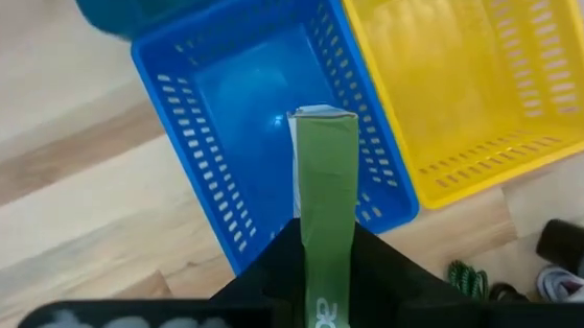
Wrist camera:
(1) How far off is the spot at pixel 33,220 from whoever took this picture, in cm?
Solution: Approximately 25.7 cm.
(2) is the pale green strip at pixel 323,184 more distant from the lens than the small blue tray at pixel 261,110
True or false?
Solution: false
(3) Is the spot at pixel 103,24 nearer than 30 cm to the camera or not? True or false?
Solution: true
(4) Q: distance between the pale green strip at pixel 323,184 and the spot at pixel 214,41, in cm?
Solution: I'd say 16.3 cm.
